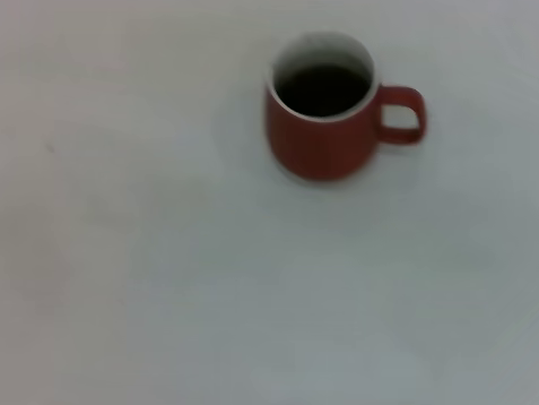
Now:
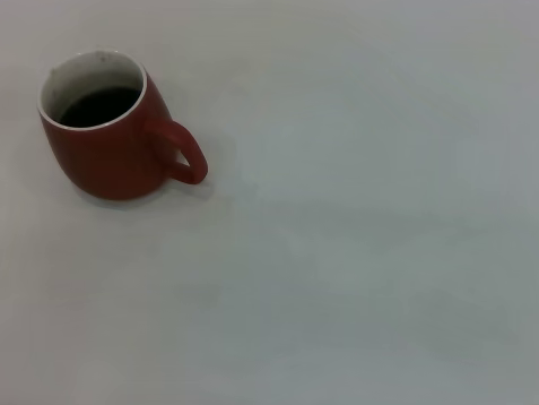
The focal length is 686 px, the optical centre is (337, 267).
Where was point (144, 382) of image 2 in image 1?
[116, 370]
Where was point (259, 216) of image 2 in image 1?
[233, 197]
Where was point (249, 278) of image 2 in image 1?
[222, 264]
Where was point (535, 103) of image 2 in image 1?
[518, 79]
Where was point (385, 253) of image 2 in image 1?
[360, 240]
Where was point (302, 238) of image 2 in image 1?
[276, 221]
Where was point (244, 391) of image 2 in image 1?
[217, 381]
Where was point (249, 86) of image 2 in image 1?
[223, 52]
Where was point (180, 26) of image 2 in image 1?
out of view
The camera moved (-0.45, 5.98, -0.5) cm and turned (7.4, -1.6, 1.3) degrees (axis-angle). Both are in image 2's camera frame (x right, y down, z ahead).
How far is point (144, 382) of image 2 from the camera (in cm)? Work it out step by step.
Same point in image 1: (116, 370)
Lens distortion: small
With the camera's turn undone = (116, 370) rotated by (-7.4, 1.6, -1.3) degrees = (134, 467)
Parallax in y = 467 - 382 = 85 px
Pixels from centre = 467 - 267 = 200 px
Depth = (focal length * move down - pixels from centre * move ahead) / parallax = (686 * 5.98 - 200 * (-0.5)) / 85 = (4102.28 - (-100)) / 85 = 4202.28 / 85 = 49.4 cm
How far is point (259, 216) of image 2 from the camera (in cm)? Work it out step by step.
Same point in image 1: (233, 197)
Lens distortion: small
With the camera's turn undone = (233, 197) rotated by (-7.4, 1.6, -1.3) degrees = (252, 288)
Parallax in y = 288 - 216 = 72 px
Pixels from centre = 288 - 267 = 21 px
Depth = (focal length * move down - pixels from centre * move ahead) / parallax = (686 * 5.98 - 21 * (-0.5)) / 72 = (4102.28 - (-10.5)) / 72 = 4112.78 / 72 = 57.1 cm
